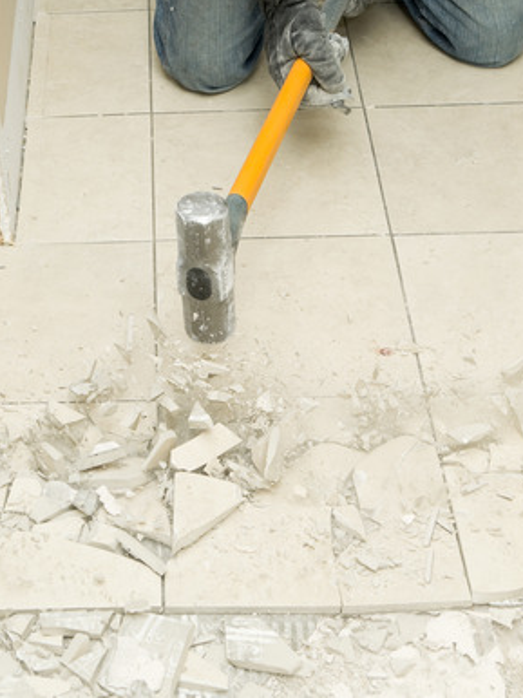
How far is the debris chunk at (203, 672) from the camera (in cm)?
145.2
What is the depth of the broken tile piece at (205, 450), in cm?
169.9
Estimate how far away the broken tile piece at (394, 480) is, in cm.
169.1
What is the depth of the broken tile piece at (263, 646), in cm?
147.9
